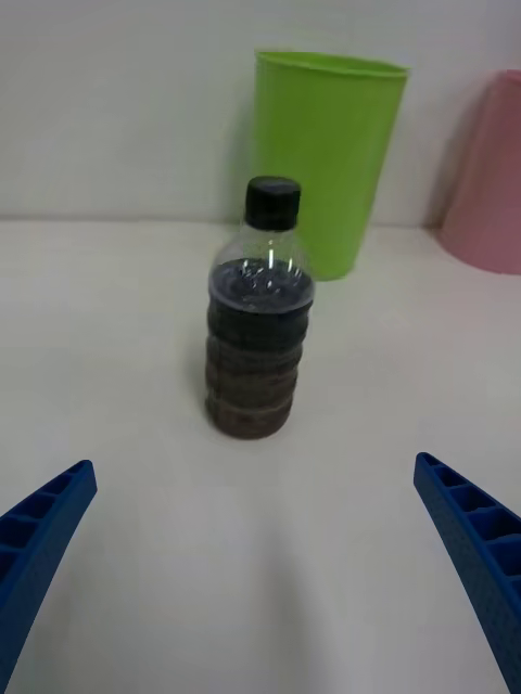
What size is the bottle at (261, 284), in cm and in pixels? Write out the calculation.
True size ~ 18.0 cm
Opposite edges: (255, 439), (266, 176)
Apparent size = sqrt((266 - 255)**2 + (439 - 176)**2) = 263 px
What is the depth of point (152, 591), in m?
0.229
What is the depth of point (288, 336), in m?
0.265
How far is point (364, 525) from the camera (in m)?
0.269
